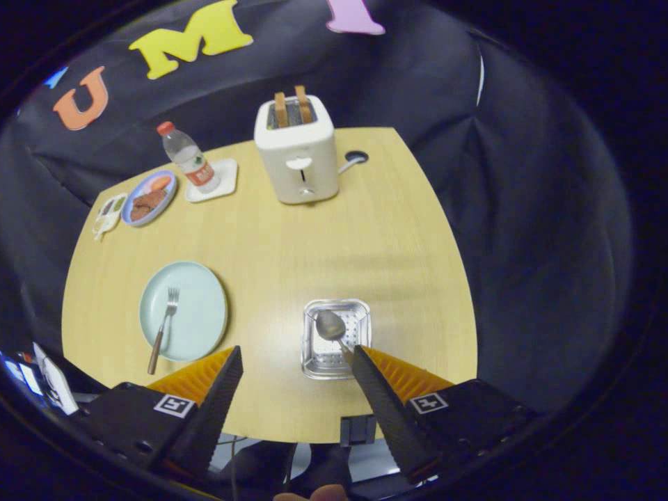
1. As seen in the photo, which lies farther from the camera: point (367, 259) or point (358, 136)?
Point (358, 136).
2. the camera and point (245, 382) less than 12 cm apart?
No.
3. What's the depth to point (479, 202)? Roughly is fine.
Around 62 cm.
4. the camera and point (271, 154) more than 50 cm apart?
No.
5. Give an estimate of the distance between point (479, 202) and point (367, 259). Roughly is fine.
Around 54 cm.
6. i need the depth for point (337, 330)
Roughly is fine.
Around 28 cm.
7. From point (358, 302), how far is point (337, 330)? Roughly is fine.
Around 7 cm.
